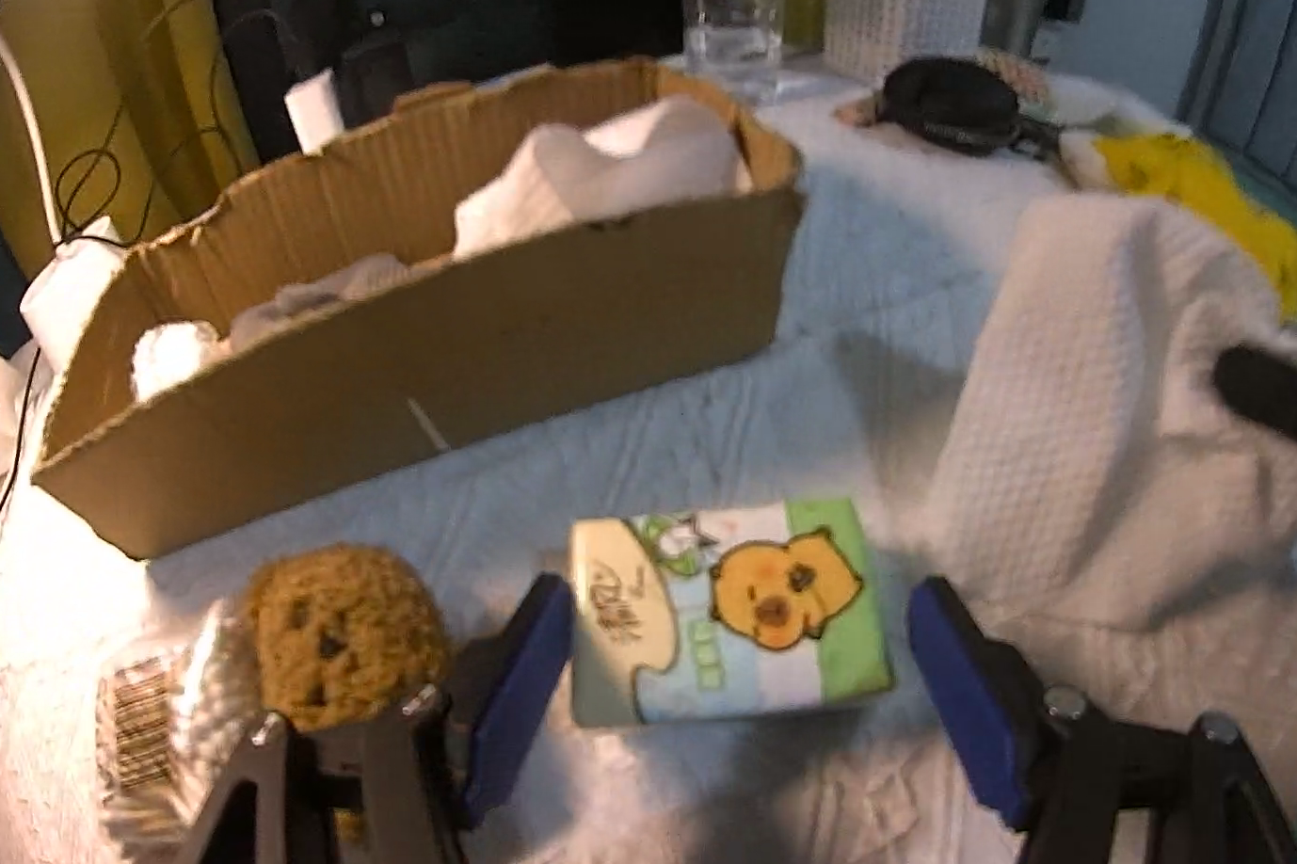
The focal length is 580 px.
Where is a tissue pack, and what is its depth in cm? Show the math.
Position in the image: (739, 612)
Endpoints: (577, 626), (875, 597)
Apparent span = sqrt((875 - 577)**2 + (626 - 597)**2) = 299 px
True span ~ 6.0 cm
Distance = focal length * true span / apparent span = 580 * 6.0 / 299 = 11.6 cm
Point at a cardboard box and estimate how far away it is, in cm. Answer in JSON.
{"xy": [555, 323], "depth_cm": 13.8}
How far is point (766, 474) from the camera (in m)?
0.160
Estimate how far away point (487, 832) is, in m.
0.099
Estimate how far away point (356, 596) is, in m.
0.102
